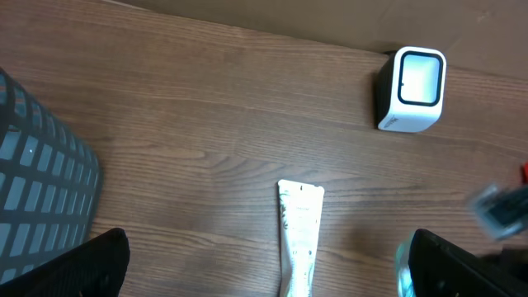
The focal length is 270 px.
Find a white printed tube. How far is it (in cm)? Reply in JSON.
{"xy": [299, 195], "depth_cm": 42.0}
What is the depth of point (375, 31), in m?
0.49
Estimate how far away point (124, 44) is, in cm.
47.8
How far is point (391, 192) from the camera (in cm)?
44.9
